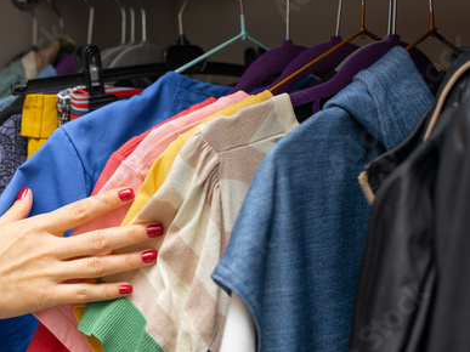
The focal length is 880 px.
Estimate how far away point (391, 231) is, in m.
0.852
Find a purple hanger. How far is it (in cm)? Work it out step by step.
Position in the image: (354, 69)
Opposite edges: (292, 103), (407, 44)
Span in pixels = sqrt((407 - 292)**2 + (103 - 44)**2) = 129 px
Physical span ~ 16.4 cm
Distance = focal length * physical span / span in pixels = 880 * 16.4 / 129 = 111.9 cm
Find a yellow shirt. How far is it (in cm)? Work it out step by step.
Position in the image: (173, 153)
Opposite edges: (122, 223), (267, 90)
Span in pixels = sqrt((267 - 122)**2 + (223 - 90)**2) = 197 px
Physical span ~ 23.2 cm
Distance = focal length * physical span / span in pixels = 880 * 23.2 / 197 = 103.6 cm
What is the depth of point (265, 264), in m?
0.923
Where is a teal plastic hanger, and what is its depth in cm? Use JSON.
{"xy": [231, 40], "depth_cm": 130.6}
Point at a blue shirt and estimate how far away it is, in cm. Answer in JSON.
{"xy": [96, 145], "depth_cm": 115.3}
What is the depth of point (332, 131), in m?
0.994
